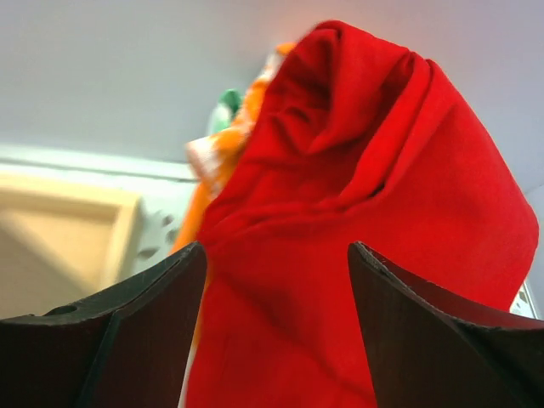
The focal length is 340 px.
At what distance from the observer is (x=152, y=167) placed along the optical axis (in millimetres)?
403

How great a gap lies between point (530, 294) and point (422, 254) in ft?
1.18

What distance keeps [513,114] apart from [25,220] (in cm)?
51.3

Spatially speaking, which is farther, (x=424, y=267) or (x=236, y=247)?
(x=424, y=267)

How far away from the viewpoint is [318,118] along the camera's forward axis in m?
0.20

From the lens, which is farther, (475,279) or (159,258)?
(159,258)

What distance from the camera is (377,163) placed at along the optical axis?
0.17 metres

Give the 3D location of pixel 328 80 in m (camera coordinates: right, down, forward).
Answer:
(0.028, -0.074, 0.190)

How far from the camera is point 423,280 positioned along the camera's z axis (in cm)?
9.8

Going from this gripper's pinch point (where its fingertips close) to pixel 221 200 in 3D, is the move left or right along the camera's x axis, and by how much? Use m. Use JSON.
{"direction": "left", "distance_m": 0.032}

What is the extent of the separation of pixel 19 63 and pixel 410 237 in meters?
0.35

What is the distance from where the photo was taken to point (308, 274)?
19.8cm

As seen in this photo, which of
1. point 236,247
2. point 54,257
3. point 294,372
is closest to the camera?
point 236,247

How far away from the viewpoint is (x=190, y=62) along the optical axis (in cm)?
29.0

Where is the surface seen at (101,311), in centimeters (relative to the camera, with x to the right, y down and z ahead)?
(-3.9, 2.2, 7.3)

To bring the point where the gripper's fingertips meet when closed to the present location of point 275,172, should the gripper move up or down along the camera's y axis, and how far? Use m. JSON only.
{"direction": "up", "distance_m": 0.041}

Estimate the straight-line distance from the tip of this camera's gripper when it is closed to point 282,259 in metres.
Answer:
0.04

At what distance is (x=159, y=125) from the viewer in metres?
0.36

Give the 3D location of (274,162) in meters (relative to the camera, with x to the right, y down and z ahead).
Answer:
(-0.002, -0.028, 0.203)

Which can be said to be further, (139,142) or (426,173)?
(139,142)

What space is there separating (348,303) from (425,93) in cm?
13.1

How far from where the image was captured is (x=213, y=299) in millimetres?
196

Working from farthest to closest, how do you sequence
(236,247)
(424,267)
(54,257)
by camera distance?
(54,257) > (424,267) > (236,247)

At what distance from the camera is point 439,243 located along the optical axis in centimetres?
22.6

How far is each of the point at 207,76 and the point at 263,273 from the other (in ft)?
0.67

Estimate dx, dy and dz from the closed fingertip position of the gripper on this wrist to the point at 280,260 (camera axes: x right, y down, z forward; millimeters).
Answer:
(3, 11, 41)
